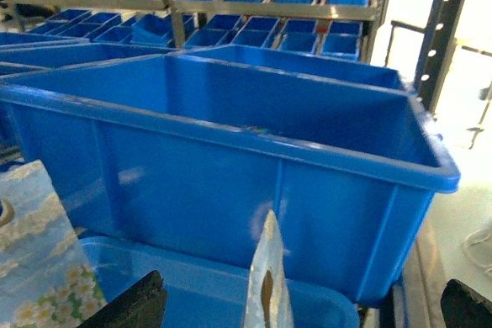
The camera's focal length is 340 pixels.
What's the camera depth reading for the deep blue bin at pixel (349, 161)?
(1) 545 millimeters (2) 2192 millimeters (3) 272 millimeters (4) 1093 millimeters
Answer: (3)
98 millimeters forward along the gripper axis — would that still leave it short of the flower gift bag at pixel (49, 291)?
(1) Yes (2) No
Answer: (1)
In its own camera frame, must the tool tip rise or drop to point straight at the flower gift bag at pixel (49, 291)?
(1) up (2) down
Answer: (2)
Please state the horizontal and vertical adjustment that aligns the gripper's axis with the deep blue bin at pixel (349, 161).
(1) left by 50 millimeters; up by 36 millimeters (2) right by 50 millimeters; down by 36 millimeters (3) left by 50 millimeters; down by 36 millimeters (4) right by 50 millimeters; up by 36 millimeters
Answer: (2)
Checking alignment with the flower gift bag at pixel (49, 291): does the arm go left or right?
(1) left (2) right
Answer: (1)
